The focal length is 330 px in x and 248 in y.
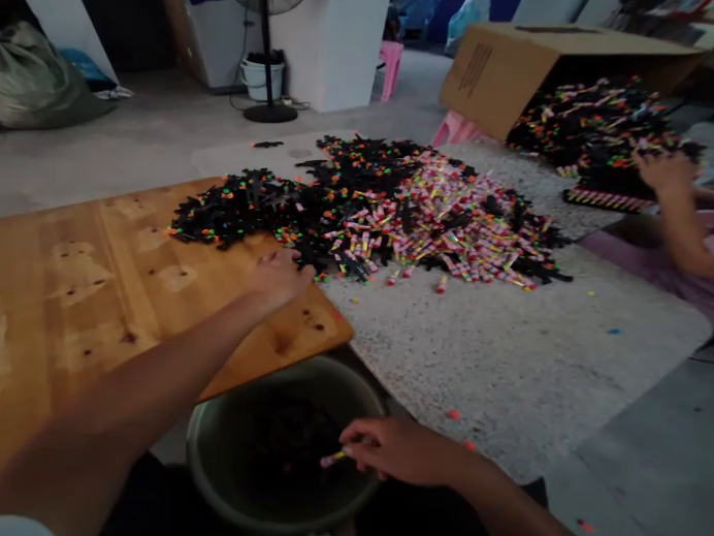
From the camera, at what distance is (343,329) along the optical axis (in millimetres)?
534

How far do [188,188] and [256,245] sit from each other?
322 mm

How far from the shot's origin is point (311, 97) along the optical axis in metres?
2.67

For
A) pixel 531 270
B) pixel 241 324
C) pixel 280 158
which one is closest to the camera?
pixel 241 324

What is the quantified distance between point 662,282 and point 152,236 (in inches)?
47.07

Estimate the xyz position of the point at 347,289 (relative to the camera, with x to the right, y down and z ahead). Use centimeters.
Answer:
(-2.3, 5.3, 61.1)

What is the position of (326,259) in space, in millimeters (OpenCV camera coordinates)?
(-65, -22, 639)

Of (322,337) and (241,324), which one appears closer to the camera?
(241,324)

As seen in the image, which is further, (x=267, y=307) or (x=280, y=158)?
(x=280, y=158)

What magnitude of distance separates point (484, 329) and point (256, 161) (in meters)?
0.88

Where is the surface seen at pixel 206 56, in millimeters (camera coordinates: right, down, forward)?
(-1270, -2359, 2545)

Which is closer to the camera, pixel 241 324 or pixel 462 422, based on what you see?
pixel 241 324

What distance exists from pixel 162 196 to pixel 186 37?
3.16 m

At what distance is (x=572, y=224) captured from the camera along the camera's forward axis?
90.4 cm

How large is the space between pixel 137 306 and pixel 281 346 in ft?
0.88

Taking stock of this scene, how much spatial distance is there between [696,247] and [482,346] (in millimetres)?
576

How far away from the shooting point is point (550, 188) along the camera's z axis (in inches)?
40.88

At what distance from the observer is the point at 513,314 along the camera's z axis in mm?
640

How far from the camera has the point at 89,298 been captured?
516mm

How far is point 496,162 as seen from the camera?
1.13 meters

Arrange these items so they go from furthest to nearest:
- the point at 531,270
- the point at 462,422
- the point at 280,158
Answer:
the point at 280,158
the point at 531,270
the point at 462,422

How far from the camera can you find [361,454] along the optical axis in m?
0.40

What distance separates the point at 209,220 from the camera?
660 millimetres
